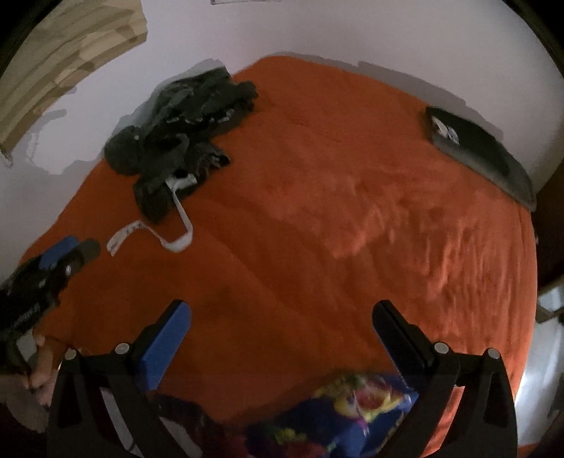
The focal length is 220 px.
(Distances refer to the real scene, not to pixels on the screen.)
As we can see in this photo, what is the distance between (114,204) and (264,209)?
45.0 centimetres

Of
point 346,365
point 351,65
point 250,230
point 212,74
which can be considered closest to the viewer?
point 346,365

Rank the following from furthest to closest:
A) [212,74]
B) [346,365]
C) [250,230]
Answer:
1. [212,74]
2. [250,230]
3. [346,365]

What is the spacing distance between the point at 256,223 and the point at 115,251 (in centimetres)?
34.9

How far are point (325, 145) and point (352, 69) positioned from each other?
0.810m

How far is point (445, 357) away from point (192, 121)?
26.00 inches

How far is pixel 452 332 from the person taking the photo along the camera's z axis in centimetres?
27.1

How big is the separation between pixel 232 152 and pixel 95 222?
45.4 cm

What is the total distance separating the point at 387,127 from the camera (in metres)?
0.542

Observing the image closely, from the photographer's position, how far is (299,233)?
0.398 metres

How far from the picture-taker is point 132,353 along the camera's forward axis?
61 millimetres

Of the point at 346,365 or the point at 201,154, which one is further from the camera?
the point at 201,154

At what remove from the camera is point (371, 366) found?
274mm

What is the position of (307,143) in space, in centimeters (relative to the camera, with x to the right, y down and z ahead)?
(7.0, -24.6, 52.5)

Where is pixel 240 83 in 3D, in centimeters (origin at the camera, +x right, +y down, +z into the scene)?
(-12.9, -49.8, 56.3)

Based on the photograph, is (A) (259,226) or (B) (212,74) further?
(B) (212,74)

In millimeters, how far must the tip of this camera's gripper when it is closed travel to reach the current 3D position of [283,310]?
220

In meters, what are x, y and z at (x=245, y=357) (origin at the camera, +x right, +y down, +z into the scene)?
(-0.055, 0.189, 0.301)

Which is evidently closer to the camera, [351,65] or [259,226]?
[259,226]

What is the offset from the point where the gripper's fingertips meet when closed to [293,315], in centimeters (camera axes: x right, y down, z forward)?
(1.9, 8.7, 19.9)

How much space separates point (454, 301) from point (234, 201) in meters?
0.492

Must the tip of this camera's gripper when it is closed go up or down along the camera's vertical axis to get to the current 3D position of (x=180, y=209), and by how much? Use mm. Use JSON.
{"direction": "up", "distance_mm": 96}

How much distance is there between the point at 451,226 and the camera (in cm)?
37.6

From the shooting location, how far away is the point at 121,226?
43.8 cm

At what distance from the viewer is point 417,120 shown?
0.563 meters

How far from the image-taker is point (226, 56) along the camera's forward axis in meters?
0.738

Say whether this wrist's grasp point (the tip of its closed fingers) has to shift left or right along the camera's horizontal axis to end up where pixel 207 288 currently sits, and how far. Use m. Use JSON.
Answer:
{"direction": "left", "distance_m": 0.129}
